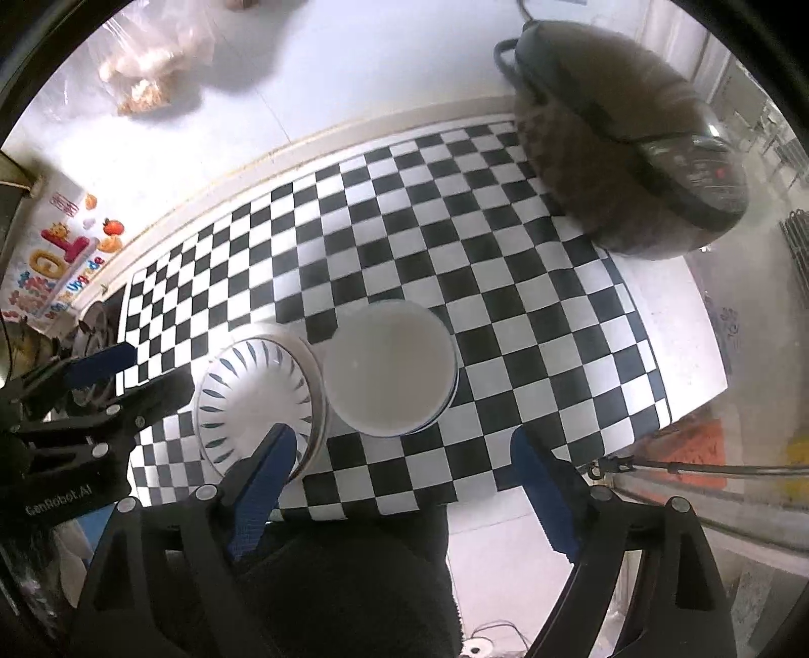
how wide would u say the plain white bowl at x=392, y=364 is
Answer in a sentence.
I'd put it at 10.6 centimeters.
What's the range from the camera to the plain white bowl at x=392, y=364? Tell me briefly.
Somewhere near 23.1 centimeters.
